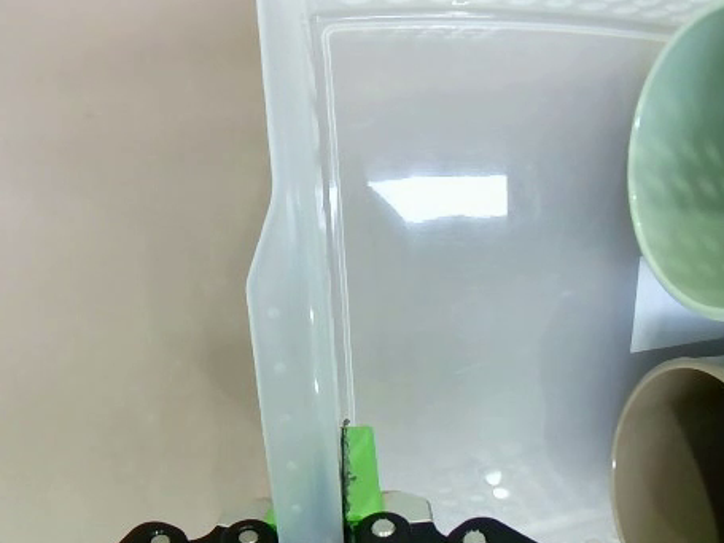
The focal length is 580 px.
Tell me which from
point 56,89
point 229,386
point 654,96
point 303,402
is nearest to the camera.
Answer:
point 303,402

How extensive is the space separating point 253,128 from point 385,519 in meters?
0.129

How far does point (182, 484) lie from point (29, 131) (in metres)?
0.150

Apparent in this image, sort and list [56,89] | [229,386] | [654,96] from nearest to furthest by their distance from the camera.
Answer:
1. [654,96]
2. [56,89]
3. [229,386]

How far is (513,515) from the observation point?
22.1 cm

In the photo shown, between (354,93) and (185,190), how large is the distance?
0.065 metres

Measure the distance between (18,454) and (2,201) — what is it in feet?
0.366

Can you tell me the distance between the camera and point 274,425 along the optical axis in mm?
100

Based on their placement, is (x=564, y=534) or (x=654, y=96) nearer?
(x=654, y=96)

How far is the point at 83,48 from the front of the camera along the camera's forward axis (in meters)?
0.171

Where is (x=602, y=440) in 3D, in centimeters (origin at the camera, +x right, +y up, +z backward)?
(10.1, -6.9, -21.9)

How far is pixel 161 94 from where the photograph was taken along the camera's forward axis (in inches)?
6.99

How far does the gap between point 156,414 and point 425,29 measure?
168 millimetres

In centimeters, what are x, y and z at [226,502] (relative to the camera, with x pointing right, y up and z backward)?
(-5.4, -9.4, -21.8)

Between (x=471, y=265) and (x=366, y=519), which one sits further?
(x=471, y=265)

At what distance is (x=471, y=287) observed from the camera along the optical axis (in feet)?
0.655

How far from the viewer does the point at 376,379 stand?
0.674 ft

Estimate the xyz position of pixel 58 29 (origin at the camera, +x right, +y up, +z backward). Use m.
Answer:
(-0.104, 0.086, -0.169)

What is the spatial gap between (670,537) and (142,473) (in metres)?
0.208

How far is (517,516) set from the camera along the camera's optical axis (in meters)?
0.221

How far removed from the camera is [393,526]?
0.331 ft

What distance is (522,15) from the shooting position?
0.545 feet

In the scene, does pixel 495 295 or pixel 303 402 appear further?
pixel 495 295
